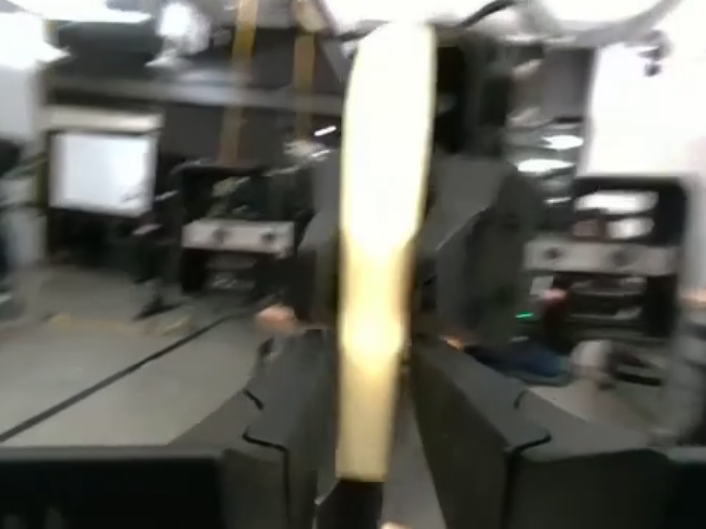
Which of the spot at pixel column 674, row 400 and the spot at pixel column 197, row 83 is at the front, depth-wise?
spot at pixel column 674, row 400
For this image, is the camera closer to the spot at pixel column 406, row 143 or not, when compared with the spot at pixel column 258, row 393? Return a boolean.
False
Please report how much more distance separates the camera from the spot at pixel column 52, row 37 than from the spot at pixel column 237, row 445. I need it in m. Digits only.
4.67
